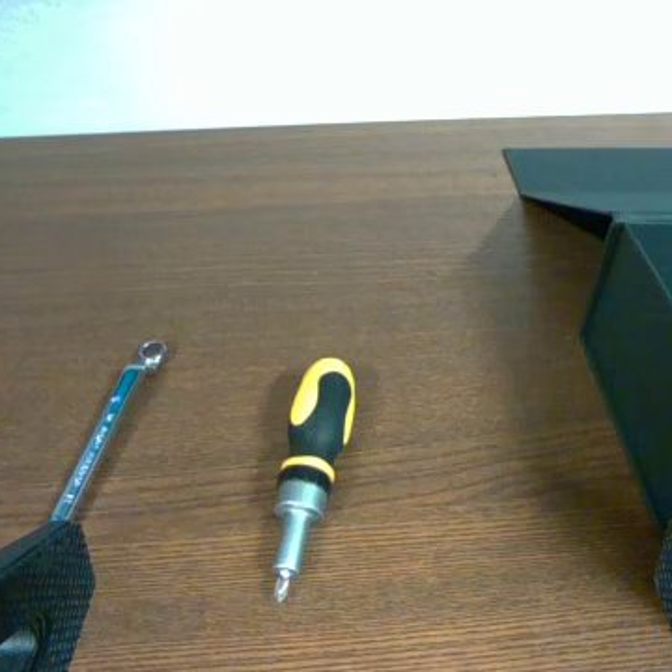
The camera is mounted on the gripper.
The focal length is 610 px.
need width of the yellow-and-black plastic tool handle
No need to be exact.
The yellow-and-black plastic tool handle measures 29 mm across.
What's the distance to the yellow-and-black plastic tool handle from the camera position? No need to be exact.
Looking through the camera, the yellow-and-black plastic tool handle is about 286 mm away.
